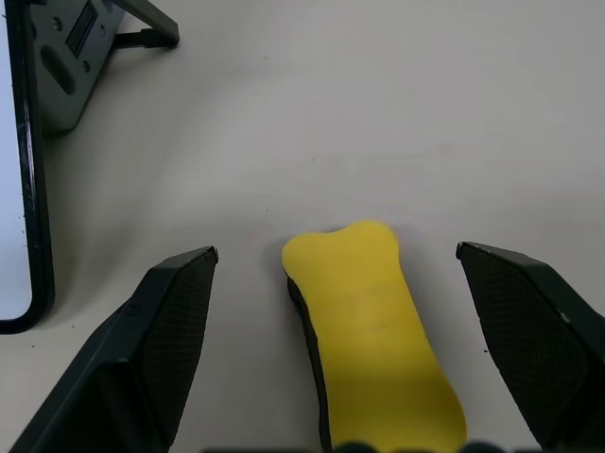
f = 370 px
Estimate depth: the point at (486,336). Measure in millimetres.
91 millimetres
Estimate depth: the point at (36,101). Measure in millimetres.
122 millimetres
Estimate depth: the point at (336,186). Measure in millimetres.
156 millimetres
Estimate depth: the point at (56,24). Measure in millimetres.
147 millimetres
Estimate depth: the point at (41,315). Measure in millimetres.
124 millimetres
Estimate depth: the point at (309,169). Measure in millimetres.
162 millimetres
